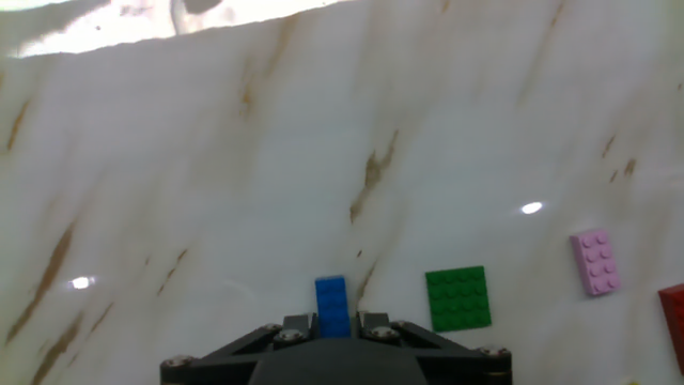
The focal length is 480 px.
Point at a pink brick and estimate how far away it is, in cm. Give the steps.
Location: (595, 262)
Edges: (587, 231), (605, 293)
Apparent size = √((605 − 587)² + (293 − 231)²) = 65 px
True size ≈ 3.5 cm
Depth = focal length × true size / apparent size = 480 × 3.5 / 65 = 25.8 cm
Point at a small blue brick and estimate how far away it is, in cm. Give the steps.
Location: (332, 305)
Edges: (317, 308), (348, 305)
Apparent size = √((348 − 317)² + (308 − 305)²) = 31 px
True size ≈ 1.6 cm
Depth = focal length × true size / apparent size = 480 × 1.6 / 31 = 24.8 cm
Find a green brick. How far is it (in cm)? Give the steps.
Location: (460, 297)
Edges: (454, 268), (462, 330)
Apparent size = √((462 − 454)² + (330 − 268)²) = 63 px
True size ≈ 3.3 cm
Depth = focal length × true size / apparent size = 480 × 3.3 / 63 = 25.1 cm
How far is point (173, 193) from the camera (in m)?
0.261
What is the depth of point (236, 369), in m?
0.118
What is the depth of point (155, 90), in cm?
26.1
